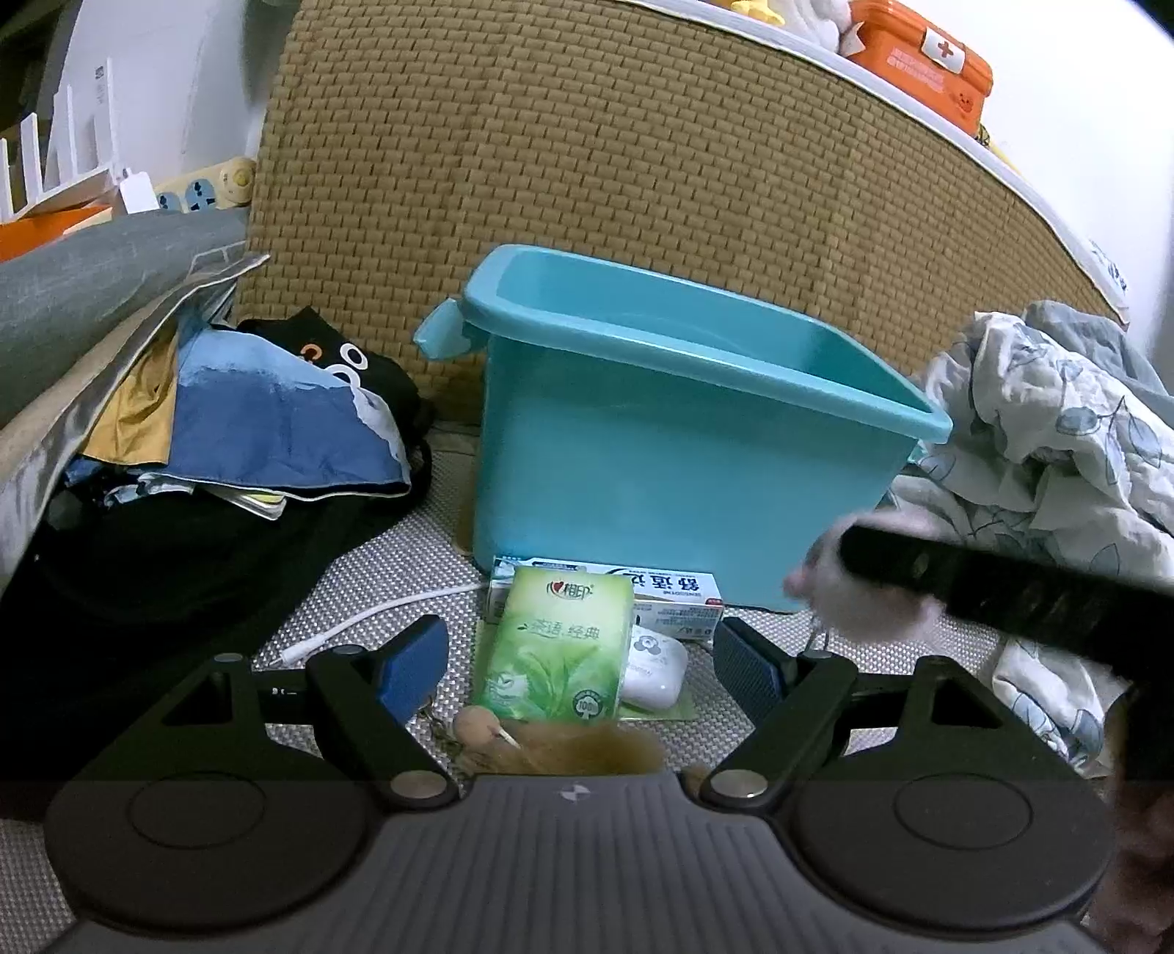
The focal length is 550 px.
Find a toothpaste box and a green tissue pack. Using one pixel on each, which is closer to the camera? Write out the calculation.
Toothpaste box: pixel (679, 604), depth ≈ 27.5 cm
Green tissue pack: pixel (560, 647), depth ≈ 20.9 cm
Depths: 20.9 < 27.5
Answer: green tissue pack
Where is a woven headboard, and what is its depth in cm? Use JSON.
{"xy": [446, 130], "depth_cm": 37.8}
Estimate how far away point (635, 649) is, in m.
0.245
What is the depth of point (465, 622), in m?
0.269
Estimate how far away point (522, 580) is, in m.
0.240
